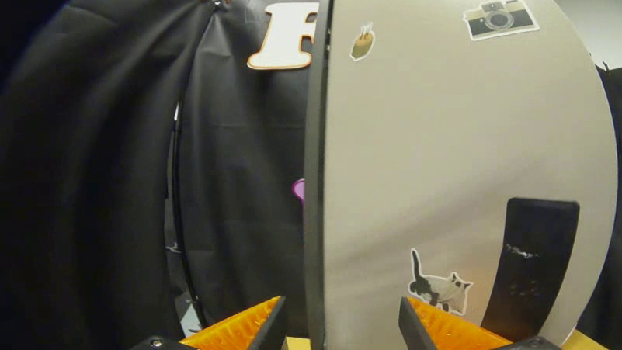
The range from the camera to the spot at (158, 91) is 535 mm.
The distance between the lens and the spot at (146, 278) is 485 mm.
In camera coordinates, the spot at (213, 118) has a depth of 652 mm.
The distance from the spot at (146, 278) to the spot at (206, 273) is 187 mm.
From the look of it, the spot at (286, 135) is 648 mm from the camera.
